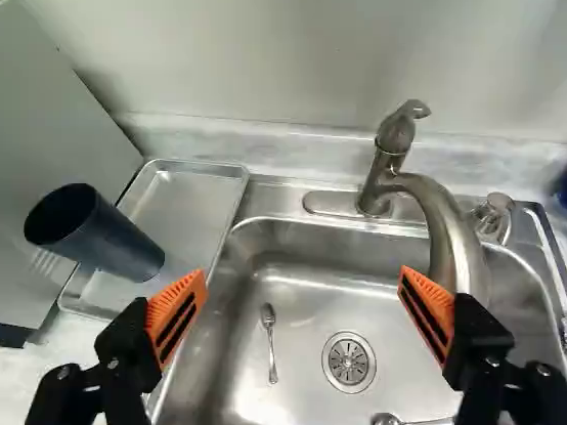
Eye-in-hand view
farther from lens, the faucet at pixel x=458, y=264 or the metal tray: metal tray
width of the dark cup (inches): 3.2
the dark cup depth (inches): 11.3
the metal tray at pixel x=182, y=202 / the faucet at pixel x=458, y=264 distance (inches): 19.0
